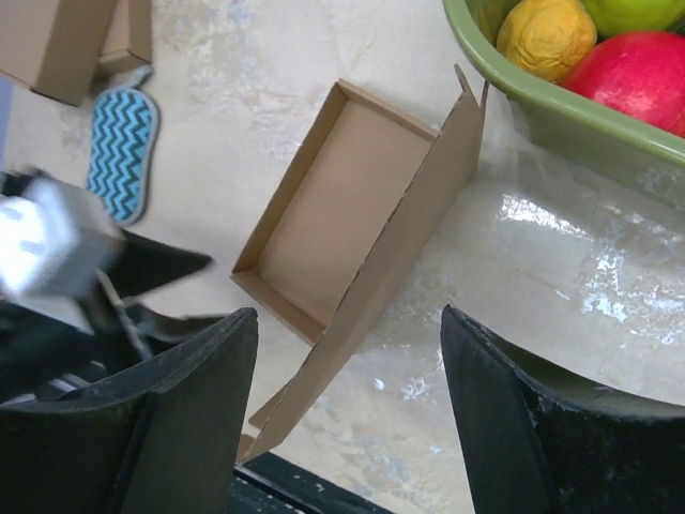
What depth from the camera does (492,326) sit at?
0.338 meters

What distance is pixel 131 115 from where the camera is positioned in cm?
45.2

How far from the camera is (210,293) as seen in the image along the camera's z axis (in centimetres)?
44.2

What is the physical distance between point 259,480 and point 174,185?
32.1cm

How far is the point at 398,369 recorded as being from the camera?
0.368 meters

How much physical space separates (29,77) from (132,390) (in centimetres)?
48.7

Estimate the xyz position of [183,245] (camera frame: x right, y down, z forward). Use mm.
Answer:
(-181, -19, 453)

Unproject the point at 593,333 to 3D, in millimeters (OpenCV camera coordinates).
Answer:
(181, 52, 312)

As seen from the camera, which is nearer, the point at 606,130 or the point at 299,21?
the point at 606,130

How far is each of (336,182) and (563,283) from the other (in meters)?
0.207

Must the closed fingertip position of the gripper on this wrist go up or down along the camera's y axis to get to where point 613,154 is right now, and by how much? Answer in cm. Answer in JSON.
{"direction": "up", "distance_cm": 7.2}

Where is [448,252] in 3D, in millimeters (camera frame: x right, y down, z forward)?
(81, -9, 350)

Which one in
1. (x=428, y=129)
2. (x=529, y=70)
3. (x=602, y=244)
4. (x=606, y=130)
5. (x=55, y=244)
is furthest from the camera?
(x=428, y=129)

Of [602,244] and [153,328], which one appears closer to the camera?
[153,328]

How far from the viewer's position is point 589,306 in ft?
1.025

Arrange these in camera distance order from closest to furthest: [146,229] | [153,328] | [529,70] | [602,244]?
[153,328] → [529,70] → [602,244] → [146,229]

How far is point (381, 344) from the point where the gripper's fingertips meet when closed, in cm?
23.2

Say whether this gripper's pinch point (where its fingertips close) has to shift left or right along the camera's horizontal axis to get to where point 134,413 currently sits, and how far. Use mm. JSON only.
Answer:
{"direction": "left", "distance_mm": 32}

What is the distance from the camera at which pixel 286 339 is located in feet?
1.343

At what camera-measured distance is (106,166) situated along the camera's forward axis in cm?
46.4

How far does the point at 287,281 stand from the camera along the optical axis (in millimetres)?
406

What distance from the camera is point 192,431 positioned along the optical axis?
0.088 metres

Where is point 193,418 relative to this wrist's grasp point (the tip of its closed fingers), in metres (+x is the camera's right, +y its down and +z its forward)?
(-0.032, 0.015, -0.061)

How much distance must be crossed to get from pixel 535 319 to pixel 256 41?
0.366 meters

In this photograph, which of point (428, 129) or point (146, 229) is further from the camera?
point (146, 229)

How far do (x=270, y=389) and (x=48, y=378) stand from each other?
8.28 inches

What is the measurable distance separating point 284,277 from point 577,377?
0.341 metres
